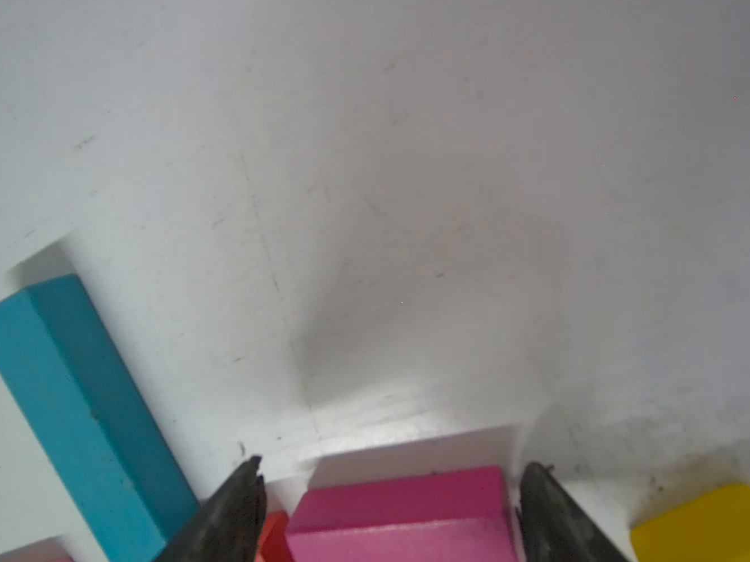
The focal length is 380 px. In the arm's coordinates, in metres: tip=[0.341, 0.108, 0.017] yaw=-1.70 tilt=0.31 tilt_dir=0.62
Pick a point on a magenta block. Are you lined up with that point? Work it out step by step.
Magenta block: pixel (401, 535)
Spot straight below the gripper: (388, 453)
Error right in the image ≈ 0.005 m
Error up in the image ≈ -0.010 m
Image right, in the arm's axes = (cos(yaw), sin(yaw)) = (cos(-1.70), sin(-1.70)) = (-0.129, -0.992)
Image up, in the arm's axes = (-sin(yaw), cos(yaw)) = (0.992, -0.129)
Move = error right × image right + error up × image up = 0.005 × (-0.129, -0.992) + (-0.010) × (0.992, -0.129) = (-0.011, -0.004) m
New position = tip + move = (0.341, 0.108) + (-0.011, -0.004) = (0.330, 0.104) m
Length of the move = √((-0.011)² + (-0.004)²) = 0.012 m
Lined up (within 0.02 m)? 0.012 < 0.02, so yes
